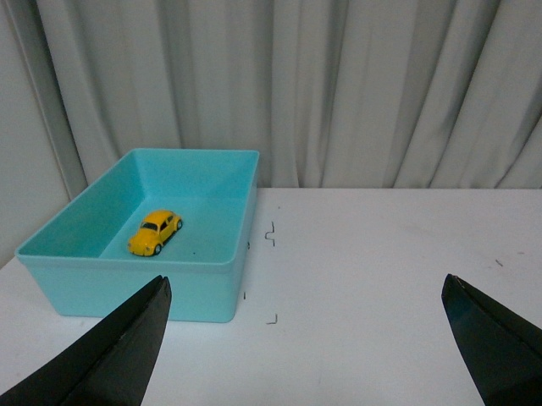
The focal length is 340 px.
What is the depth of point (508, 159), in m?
0.613
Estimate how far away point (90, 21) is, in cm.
51.6
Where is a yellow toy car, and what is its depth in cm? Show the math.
Pixel: (161, 224)
Opposite edges: (135, 254), (172, 212)
Span in pixels = √((172 - 135)² + (254 - 212)²) = 56 px
True span ≈ 8.4 cm
Depth = focal length × true span / span in pixels = 340 × 8.4 / 56 = 51.0 cm
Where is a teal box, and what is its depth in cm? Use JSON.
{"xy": [206, 198], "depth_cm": 64.3}
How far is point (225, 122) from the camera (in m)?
0.596
